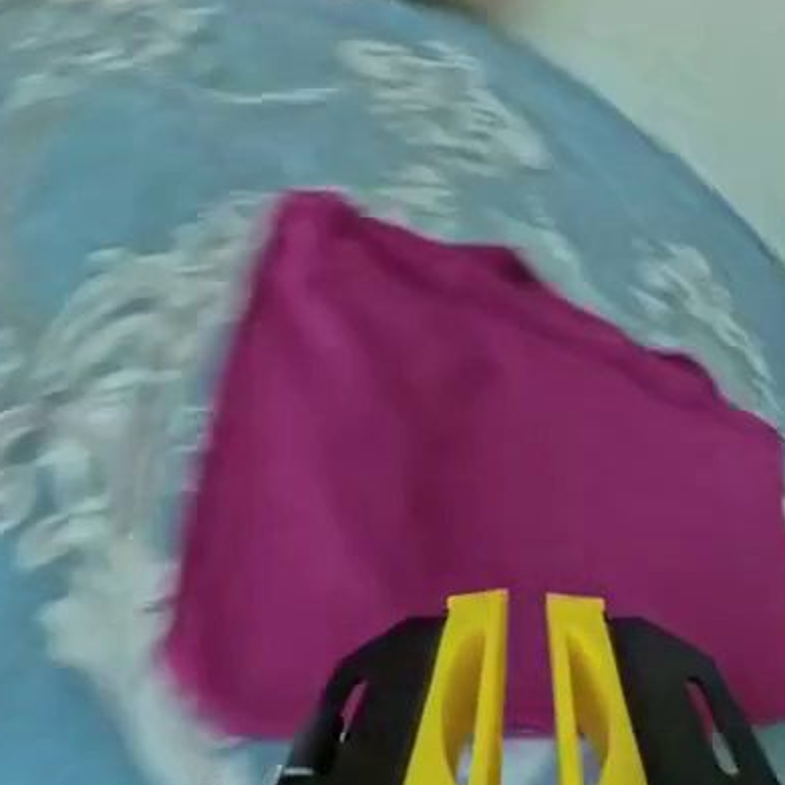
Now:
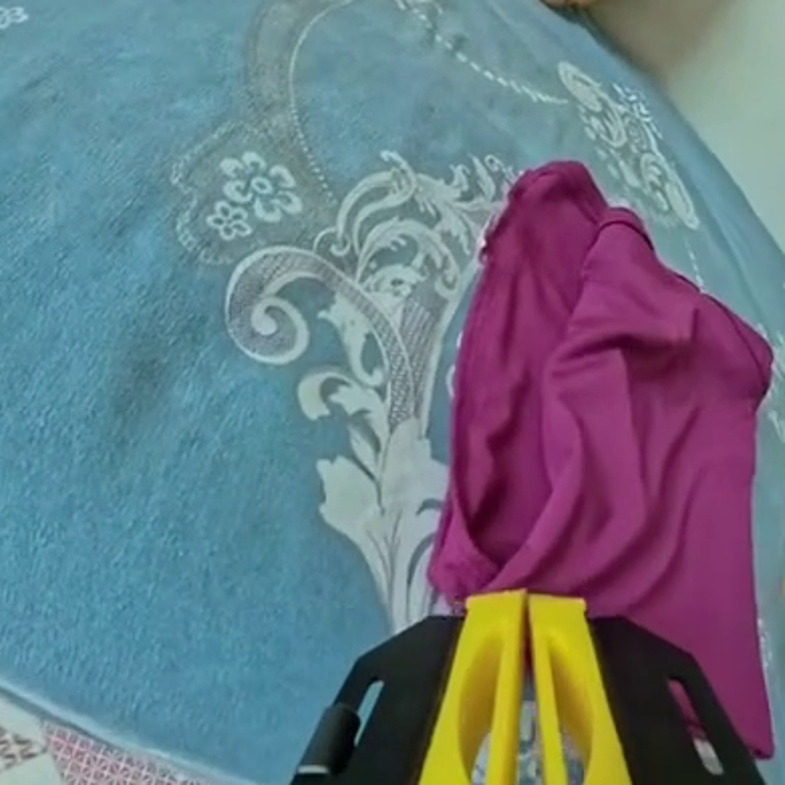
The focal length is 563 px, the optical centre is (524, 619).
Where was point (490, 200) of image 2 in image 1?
[235, 244]
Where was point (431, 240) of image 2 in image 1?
[152, 327]
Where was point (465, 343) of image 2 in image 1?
[188, 423]
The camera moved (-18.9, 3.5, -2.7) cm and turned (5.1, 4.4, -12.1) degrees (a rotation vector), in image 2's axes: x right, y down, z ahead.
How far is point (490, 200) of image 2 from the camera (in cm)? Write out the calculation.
Match in image 1: (235, 244)
Lens distortion: too large to triangulate
Depth: about 42.9 cm
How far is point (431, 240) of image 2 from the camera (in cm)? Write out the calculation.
Match in image 1: (152, 327)
Lens distortion: too large to triangulate
Depth: about 36.3 cm
